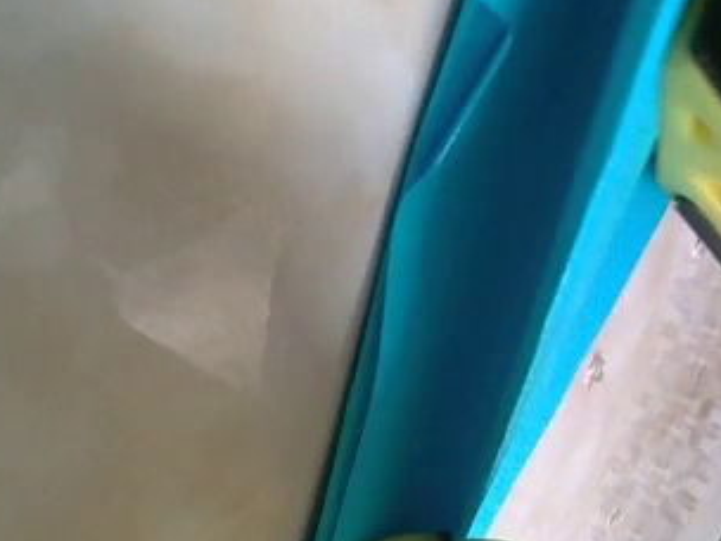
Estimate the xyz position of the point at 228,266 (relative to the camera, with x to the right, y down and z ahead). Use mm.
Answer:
(-8, 0, 62)

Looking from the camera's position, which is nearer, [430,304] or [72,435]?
[72,435]

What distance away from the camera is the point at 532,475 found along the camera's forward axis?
14.2 centimetres

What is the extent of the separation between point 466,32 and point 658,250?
0.318ft

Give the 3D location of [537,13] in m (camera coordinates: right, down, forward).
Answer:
(0.014, -0.021, 0.073)

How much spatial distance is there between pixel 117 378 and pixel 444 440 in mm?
38

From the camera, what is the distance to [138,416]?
6.1 cm

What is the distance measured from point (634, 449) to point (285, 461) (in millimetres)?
146

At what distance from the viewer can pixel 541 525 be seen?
0.519ft

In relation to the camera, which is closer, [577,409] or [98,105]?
[98,105]

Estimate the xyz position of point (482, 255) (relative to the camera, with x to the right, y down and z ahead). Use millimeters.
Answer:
(11, -1, 80)

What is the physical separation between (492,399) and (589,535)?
0.410ft

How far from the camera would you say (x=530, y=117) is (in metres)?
0.076

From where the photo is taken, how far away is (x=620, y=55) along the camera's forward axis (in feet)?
0.242

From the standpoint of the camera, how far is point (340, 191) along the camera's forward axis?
0.230 ft

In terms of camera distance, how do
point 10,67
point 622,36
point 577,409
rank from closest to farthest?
point 10,67
point 622,36
point 577,409

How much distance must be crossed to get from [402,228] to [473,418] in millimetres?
21

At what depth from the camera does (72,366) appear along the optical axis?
0.054 meters

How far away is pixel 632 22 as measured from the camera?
0.073 metres

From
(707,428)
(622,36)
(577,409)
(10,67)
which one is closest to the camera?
(10,67)

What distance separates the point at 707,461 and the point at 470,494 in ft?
0.937

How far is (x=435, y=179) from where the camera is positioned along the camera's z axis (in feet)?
0.250
